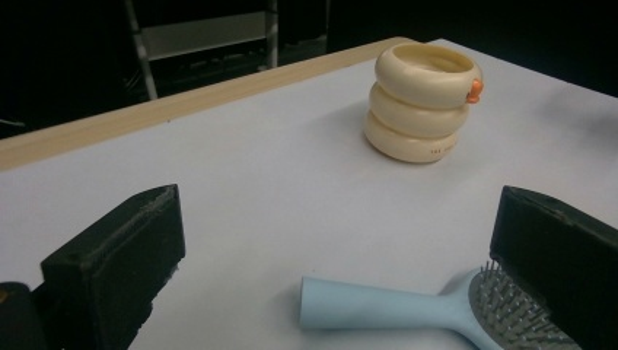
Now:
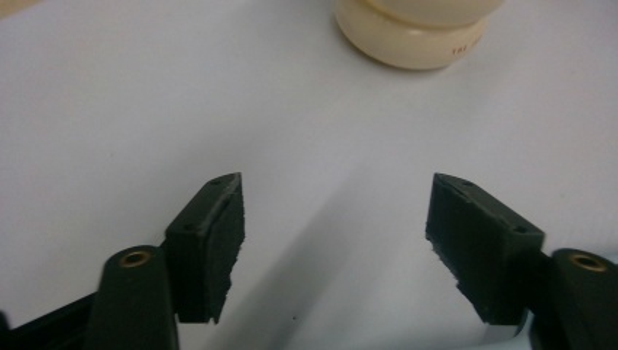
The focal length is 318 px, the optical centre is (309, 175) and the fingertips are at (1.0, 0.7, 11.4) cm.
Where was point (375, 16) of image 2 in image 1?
[385, 130]
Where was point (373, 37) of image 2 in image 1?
[384, 140]
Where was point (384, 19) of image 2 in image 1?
[390, 131]
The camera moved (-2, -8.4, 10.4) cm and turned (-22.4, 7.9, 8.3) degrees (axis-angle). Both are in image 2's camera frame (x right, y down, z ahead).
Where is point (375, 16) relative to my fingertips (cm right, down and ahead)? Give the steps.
Same point in image 1: (385, 130)
Lens distortion: small
Corrected for the turn = (385, 130) rotated by (22.4, -7.9, -8.3) degrees = (329, -18)
Parallax in x = 329 - 375 = -46 px
Pixels from centre = 329 - 309 = 20 px
Depth = (focal length * move right - pixels from centre * move ahead) / parallax = (318 * (-2) - 20 * 10.4) / (-46) = (-636 - 208) / (-46) = -844 / (-46) = 18.3 cm
Right of the camera = (x - centre x) * depth / focal length = (375 - 309) * 18.3 / 318 = 3.8 cm
Down from the camera = (y - centre y) * depth / focal length = (16 - 175) * 18.3 / 318 = -9.2 cm
From the fingertips = (right, down, depth) - fingertips = (3.8, -9.2, 18.3) - (1.0, 0.7, 11.4) = (2.8, -9.9, 6.9) cm
Between the fingers? no
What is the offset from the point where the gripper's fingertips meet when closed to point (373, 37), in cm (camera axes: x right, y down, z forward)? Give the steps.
Same point in image 1: (384, 140)
Lens distortion: small
Corrected for the turn = (384, 140) rotated by (22.4, -7.9, -8.3) degrees = (329, -5)
Parallax in x = 329 - 373 = -44 px
Pixels from centre = 329 - 309 = 20 px
Depth = (focal length * move right - pixels from centre * move ahead) / parallax = (318 * (-2) - 20 * 10.4) / (-44) = (-636 - 208) / (-44) = -844 / (-44) = 19.2 cm
Right of the camera = (x - centre x) * depth / focal length = (373 - 309) * 19.2 / 318 = 3.9 cm
Down from the camera = (y - centre y) * depth / focal length = (37 - 175) * 19.2 / 318 = -8.3 cm
From the fingertips = (right, down, depth) - fingertips = (3.9, -8.3, 19.2) - (1.0, 0.7, 11.4) = (2.9, -9.0, 7.8) cm
Between the fingers? no
